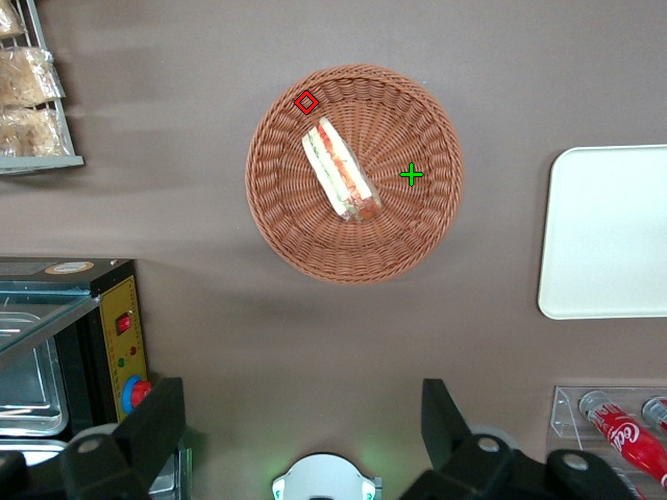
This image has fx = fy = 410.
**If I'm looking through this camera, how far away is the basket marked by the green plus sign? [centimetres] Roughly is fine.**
around 58 cm

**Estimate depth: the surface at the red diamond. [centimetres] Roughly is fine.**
around 54 cm

